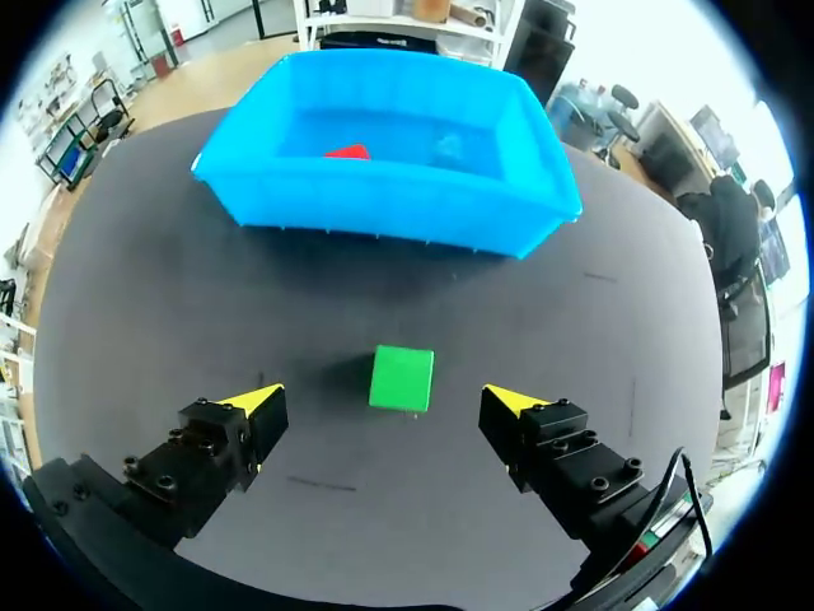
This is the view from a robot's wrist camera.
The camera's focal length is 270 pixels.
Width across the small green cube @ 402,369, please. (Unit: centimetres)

2.8 centimetres

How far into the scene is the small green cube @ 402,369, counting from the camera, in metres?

0.129 metres

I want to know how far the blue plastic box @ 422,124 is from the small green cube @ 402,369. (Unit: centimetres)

22.4 centimetres

